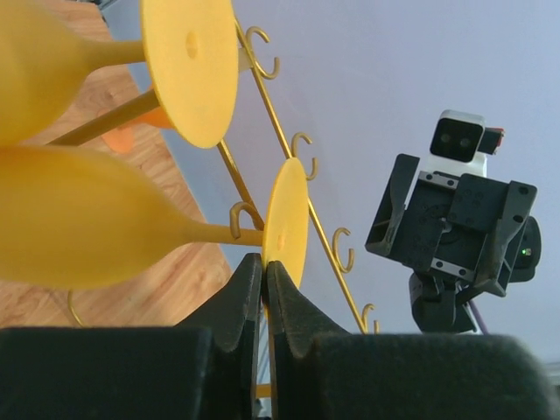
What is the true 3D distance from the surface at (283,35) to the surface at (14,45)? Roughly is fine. It's about 593 mm.
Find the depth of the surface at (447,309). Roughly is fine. The camera is 420 mm from the surface at (447,309).
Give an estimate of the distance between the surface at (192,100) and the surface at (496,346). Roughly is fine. Just about 119 mm.
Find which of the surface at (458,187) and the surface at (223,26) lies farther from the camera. The more distant is the surface at (458,187).
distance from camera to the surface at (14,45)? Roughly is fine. Somewhere near 127 mm.
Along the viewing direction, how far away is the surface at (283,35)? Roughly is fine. The camera is 657 mm from the surface at (283,35).
